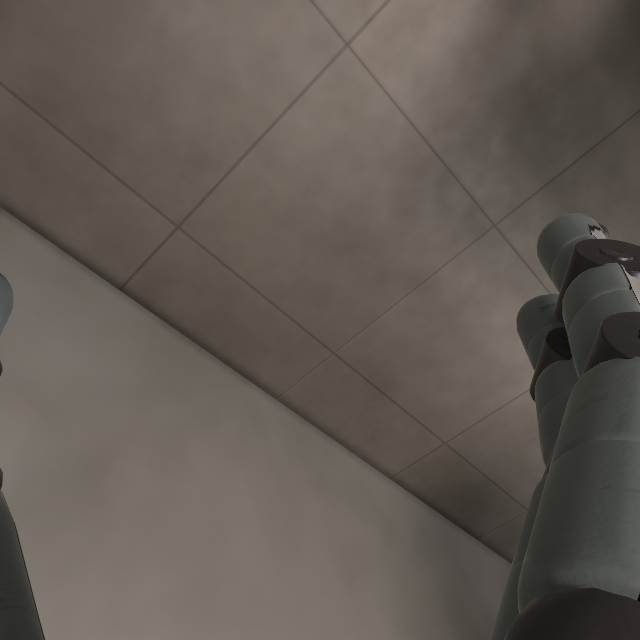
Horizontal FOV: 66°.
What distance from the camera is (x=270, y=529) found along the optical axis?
1229 mm

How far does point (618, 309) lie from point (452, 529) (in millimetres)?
2183

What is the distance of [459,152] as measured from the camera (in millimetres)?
1226

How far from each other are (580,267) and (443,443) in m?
1.813

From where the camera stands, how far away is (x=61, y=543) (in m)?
0.832

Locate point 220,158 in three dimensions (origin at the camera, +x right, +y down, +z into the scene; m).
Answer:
(-0.242, -0.393, 1.201)

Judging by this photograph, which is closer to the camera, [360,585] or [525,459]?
[360,585]

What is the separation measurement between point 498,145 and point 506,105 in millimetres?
92

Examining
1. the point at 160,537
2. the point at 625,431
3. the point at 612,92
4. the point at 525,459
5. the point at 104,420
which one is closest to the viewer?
the point at 625,431

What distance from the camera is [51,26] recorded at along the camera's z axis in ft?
3.387

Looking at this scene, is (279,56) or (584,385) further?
(279,56)

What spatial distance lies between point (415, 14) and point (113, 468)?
114.4 cm

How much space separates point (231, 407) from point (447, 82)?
101.2 cm

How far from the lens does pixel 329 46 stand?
1.082 metres

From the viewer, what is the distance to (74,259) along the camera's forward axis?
4.307 ft

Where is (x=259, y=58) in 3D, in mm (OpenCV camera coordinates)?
(-133, -577, 1087)

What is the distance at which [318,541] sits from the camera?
1.338 m

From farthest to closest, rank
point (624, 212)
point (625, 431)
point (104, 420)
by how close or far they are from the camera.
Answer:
point (624, 212) > point (104, 420) > point (625, 431)

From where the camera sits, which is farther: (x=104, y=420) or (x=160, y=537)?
(x=104, y=420)

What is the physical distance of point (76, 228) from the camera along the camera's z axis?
1.277 m

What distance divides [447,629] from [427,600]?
10.1cm

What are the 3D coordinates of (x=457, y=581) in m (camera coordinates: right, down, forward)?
(0.497, 0.945, 1.782)

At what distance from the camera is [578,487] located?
0.174 feet
